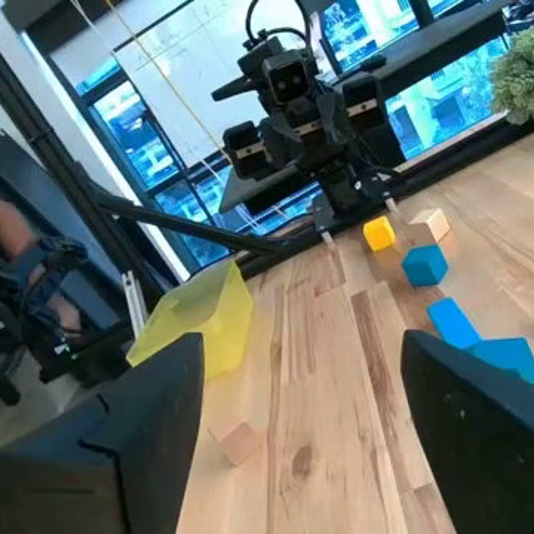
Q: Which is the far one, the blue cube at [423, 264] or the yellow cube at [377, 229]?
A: the yellow cube
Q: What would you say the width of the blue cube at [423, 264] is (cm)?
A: about 4.0 cm
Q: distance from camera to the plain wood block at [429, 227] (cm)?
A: about 54.7 cm
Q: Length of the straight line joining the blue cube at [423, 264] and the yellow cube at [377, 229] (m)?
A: about 0.149 m
